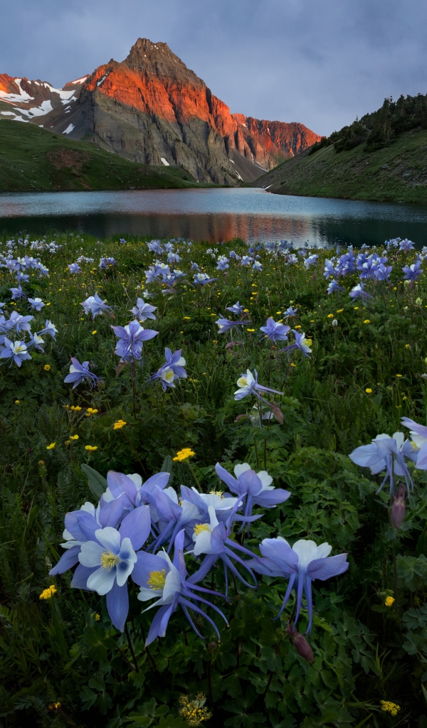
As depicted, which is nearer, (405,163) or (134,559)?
(134,559)

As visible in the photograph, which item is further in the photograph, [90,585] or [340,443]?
[340,443]

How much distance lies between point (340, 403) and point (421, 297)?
127 inches

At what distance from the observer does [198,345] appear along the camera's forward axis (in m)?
4.33

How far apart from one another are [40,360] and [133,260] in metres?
6.41

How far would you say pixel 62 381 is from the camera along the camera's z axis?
3.70 m

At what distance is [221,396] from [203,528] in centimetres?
246

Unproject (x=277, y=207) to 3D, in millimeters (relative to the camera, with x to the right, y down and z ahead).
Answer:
(6475, -15704, 37594)

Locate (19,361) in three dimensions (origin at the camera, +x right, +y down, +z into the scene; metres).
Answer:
(-1.55, -0.02, 2.98)

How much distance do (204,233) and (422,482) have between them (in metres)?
18.5

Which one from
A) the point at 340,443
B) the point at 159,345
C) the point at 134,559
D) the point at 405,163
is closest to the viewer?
the point at 134,559

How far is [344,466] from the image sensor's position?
6.12 ft

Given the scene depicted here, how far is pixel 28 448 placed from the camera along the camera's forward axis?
8.46ft

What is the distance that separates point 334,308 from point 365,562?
370 centimetres

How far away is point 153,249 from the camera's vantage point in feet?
26.9

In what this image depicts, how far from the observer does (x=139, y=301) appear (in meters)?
2.87

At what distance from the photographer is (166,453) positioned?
221 cm

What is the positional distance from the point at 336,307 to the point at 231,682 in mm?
4430

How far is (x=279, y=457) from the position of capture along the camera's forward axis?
1.98 metres

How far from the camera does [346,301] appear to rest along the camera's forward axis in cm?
503

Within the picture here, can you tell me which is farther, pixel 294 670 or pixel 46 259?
pixel 46 259

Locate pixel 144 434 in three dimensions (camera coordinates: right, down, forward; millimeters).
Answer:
(-425, 433, 2289)

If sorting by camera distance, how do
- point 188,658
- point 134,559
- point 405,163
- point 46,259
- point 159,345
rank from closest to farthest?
point 134,559, point 188,658, point 159,345, point 46,259, point 405,163
